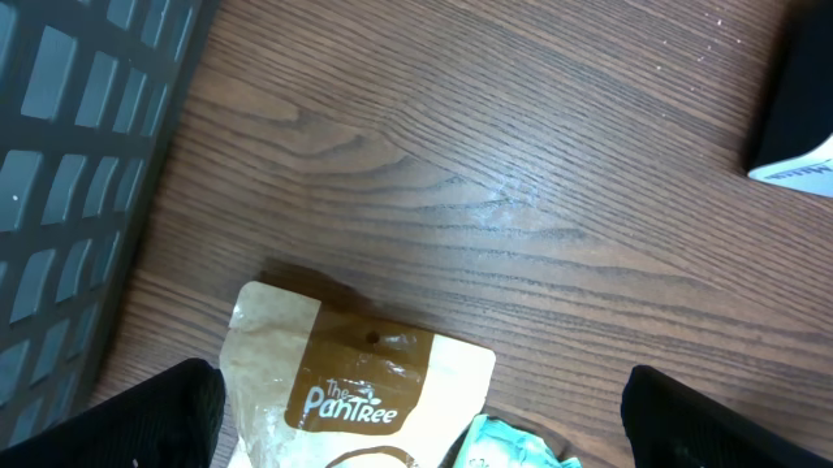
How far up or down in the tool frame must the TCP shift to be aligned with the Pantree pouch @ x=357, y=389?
0.103m down
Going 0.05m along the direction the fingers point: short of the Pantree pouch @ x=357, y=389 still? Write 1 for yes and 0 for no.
1
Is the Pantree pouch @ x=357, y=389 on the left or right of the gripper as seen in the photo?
Left
